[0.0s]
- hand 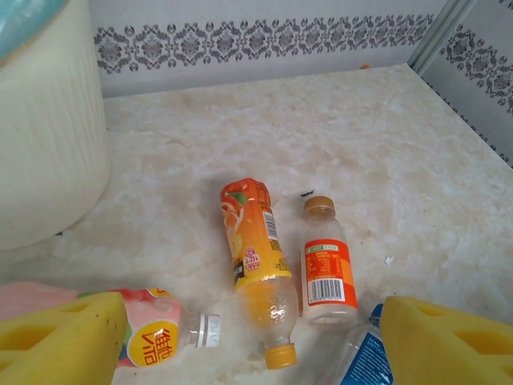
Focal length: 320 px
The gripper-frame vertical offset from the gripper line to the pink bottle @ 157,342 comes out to 6.2 inches down.
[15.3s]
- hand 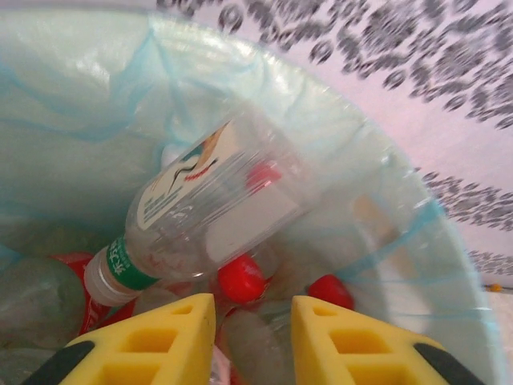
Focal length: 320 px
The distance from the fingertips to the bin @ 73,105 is 5.7 inches.
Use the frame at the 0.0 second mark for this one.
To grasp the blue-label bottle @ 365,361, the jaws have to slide right.
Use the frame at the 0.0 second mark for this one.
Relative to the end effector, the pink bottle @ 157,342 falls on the left.
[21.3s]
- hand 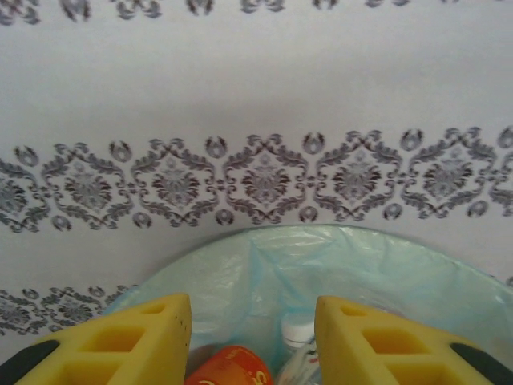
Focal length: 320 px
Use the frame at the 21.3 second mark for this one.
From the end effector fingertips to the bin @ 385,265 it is 6.1 inches.
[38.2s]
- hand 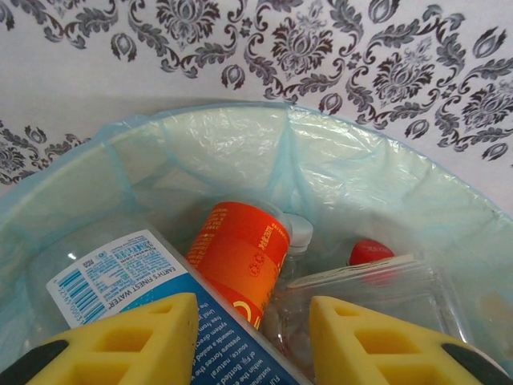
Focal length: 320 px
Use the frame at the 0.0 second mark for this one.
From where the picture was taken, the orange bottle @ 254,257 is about 12.9 inches away.
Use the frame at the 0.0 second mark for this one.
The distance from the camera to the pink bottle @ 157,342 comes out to 10.5 inches.
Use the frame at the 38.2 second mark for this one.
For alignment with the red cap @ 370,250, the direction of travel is right.
